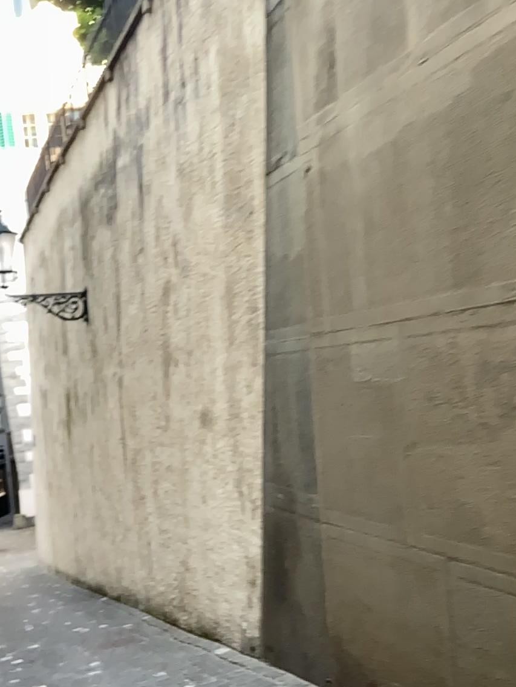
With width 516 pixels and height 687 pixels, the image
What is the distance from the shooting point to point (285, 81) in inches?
190

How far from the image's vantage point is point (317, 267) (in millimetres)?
4569

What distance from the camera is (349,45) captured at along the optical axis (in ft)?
13.4

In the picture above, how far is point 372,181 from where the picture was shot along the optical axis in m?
3.93

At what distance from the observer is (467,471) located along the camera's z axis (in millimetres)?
3380

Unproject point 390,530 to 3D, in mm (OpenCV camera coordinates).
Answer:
(546, 771, 3953)

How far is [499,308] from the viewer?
3.15 metres

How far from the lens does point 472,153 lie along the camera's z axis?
10.6 feet

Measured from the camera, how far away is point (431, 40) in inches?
136

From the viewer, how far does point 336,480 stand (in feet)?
14.8
